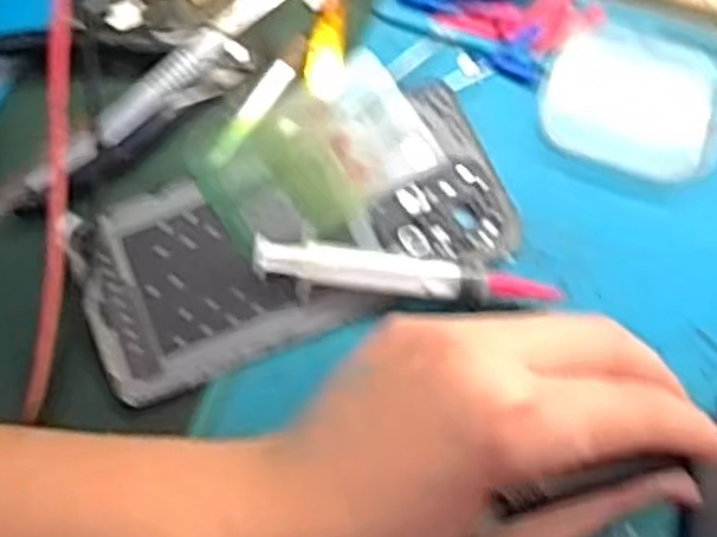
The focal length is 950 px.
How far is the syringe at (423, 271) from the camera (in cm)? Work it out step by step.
Opposite edges: (253, 254), (562, 299)
Physical size ≈ 11.1 cm
Apparent size = √((562 − 253)² + (299 − 254)²) = 312 px
Depth = focal length × physical size / apparent size = 950 × 11.1 / 312 = 33.8 cm
